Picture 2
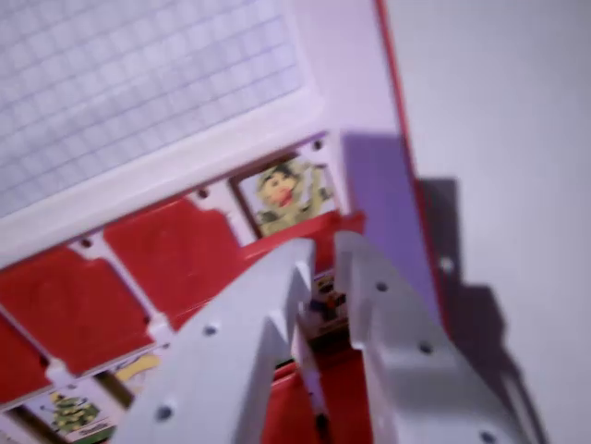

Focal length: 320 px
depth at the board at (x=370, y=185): 0.091 m.
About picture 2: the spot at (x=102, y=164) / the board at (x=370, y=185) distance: 0.069 m.
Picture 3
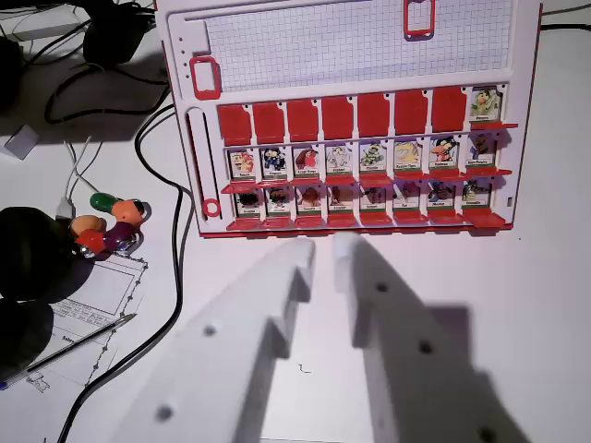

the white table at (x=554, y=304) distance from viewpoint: 0.280 m.
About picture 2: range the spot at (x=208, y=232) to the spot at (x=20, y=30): 0.058 m.
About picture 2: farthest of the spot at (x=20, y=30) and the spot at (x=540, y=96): The spot at (x=540, y=96).
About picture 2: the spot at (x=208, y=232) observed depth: 0.085 m.
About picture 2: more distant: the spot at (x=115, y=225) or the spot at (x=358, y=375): The spot at (x=358, y=375).
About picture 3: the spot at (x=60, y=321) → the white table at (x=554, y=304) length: 0.467 m.
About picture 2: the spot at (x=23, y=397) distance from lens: 0.092 m.
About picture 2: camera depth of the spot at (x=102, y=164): 0.076 m.
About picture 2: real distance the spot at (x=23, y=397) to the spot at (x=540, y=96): 0.215 m.
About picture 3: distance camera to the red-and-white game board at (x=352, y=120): 0.287 m.
